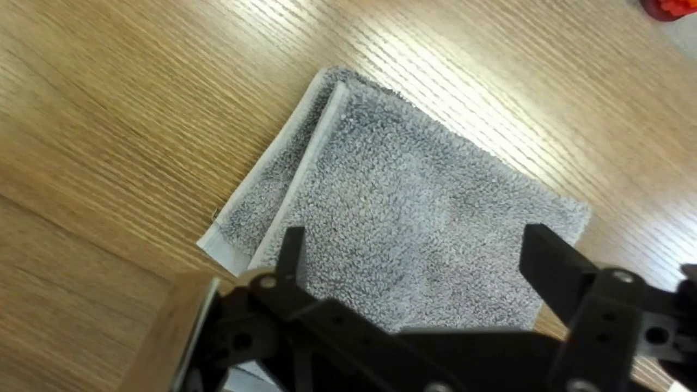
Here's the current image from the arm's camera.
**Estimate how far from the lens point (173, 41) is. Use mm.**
219 mm.

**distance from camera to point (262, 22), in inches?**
8.8 in.

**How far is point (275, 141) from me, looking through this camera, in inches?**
9.0 in.

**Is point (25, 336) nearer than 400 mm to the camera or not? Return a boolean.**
True

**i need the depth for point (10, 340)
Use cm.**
22.7 cm.

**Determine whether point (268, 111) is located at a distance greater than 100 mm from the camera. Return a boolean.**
True

